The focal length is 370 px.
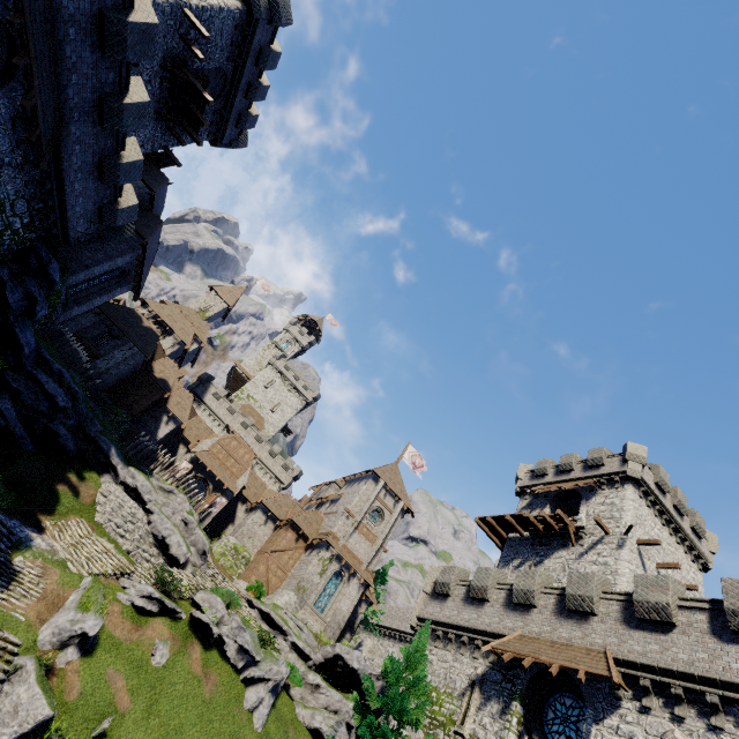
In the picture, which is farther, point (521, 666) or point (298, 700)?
point (298, 700)

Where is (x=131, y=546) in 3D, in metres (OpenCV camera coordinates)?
(-16.48, 12.25, 25.53)

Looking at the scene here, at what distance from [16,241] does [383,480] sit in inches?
1388

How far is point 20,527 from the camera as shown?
1888 centimetres

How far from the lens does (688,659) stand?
13164 millimetres

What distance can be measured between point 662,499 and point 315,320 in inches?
2560

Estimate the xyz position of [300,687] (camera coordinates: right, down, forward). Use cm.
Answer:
(-473, 2190, 2544)

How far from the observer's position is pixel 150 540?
26.4m

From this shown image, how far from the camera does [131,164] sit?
1722 centimetres

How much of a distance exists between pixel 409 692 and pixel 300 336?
217ft

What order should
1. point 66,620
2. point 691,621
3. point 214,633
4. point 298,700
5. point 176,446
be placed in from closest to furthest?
point 691,621 → point 66,620 → point 214,633 → point 298,700 → point 176,446

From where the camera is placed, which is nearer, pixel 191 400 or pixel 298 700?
pixel 298 700

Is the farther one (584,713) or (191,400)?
(191,400)

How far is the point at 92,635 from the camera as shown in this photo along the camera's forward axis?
1625 cm

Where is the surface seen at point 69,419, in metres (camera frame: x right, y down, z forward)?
(-18.88, 3.16, 23.28)

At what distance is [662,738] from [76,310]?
35891 mm

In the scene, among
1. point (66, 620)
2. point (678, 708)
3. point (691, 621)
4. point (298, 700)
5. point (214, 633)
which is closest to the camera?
point (678, 708)

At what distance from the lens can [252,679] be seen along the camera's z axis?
22.1 m

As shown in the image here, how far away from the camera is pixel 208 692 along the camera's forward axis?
19.8 metres

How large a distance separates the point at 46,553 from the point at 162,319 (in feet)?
88.0

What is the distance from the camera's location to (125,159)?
1694cm

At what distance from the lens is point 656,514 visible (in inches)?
1089

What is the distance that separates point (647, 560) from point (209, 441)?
38.5 metres
